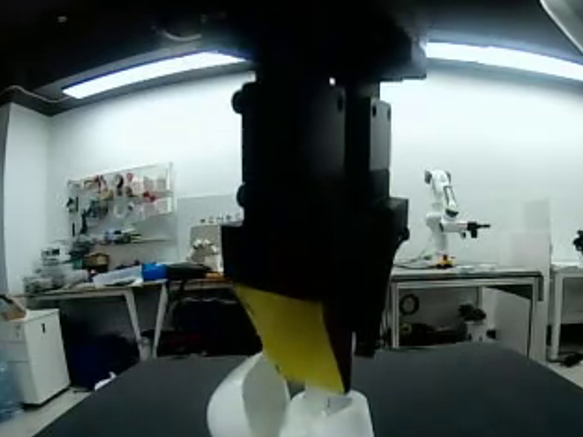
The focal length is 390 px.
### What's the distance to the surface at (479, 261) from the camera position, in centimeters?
291

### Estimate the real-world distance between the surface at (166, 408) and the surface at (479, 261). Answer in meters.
2.98

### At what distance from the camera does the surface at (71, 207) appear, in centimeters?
339

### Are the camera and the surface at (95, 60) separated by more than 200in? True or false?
false

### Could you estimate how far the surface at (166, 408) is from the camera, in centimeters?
44

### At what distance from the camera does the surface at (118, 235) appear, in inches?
128

